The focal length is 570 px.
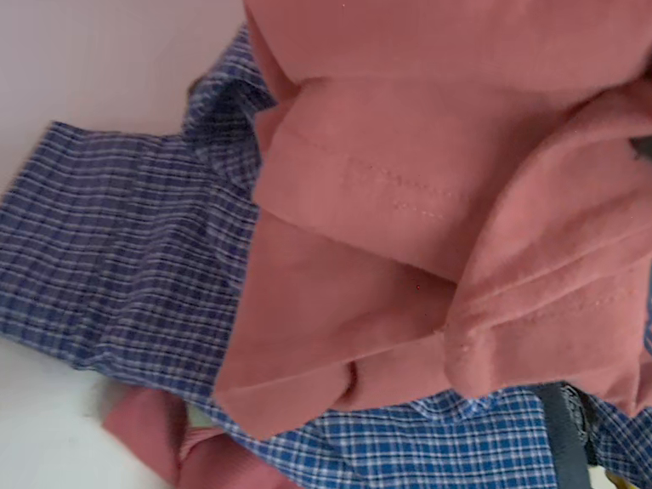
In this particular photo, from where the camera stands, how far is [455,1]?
0.394 ft

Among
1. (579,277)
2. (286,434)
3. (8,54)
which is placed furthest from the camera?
(8,54)

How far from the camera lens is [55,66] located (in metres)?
0.311

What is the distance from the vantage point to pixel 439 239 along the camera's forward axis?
141mm

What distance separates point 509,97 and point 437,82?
0.017m

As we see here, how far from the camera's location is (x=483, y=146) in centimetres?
13.4

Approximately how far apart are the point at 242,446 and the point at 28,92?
19.3cm

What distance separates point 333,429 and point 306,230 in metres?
0.089

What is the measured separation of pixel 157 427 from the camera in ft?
0.787

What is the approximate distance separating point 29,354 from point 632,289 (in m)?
0.229

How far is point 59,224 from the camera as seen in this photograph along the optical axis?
0.268 metres

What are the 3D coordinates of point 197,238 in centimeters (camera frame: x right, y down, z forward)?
(-5.2, -0.2, 24.7)

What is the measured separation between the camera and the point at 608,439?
0.837 ft

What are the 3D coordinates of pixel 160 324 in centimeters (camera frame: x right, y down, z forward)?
(-6.3, 3.0, 23.2)

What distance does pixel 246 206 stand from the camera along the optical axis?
231 mm

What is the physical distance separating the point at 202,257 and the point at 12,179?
0.330 feet

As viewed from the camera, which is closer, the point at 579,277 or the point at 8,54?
the point at 579,277

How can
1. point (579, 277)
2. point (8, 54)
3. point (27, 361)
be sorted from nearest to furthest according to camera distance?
1. point (579, 277)
2. point (27, 361)
3. point (8, 54)

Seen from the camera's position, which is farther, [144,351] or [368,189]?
[144,351]

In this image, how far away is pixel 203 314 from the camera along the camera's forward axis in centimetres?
23.4

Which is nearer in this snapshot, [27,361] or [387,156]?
[387,156]

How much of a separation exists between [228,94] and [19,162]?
11.9 centimetres

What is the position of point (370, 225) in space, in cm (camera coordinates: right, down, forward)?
(1.2, -0.4, 14.7)
